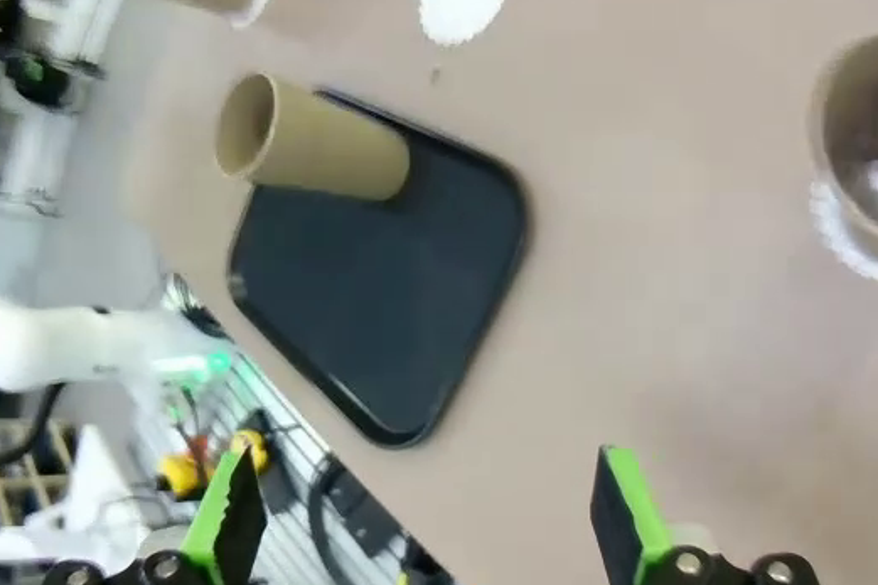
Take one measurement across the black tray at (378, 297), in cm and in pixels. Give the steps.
True size: about 25.9 cm
Edges: (311, 379), (434, 133)
Size in pixels = sqrt((434 - 311)^2 + (379 - 133)^2) = 275 px
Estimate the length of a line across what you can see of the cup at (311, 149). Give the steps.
True size: about 7.1 cm
Edges: (300, 188), (327, 101)
Size in pixels = sqrt((327 - 300)^2 + (188 - 101)^2) = 91 px
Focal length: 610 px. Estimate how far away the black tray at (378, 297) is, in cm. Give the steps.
Distance = focal length * true size / size in pixels = 610 * 25.9 / 275 = 57.5 cm
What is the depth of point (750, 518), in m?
0.333
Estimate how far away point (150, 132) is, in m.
0.893
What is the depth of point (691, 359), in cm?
37.0
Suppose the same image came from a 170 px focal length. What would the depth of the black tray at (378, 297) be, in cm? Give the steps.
Distance = focal length * true size / size in pixels = 170 * 25.9 / 275 = 16.0 cm
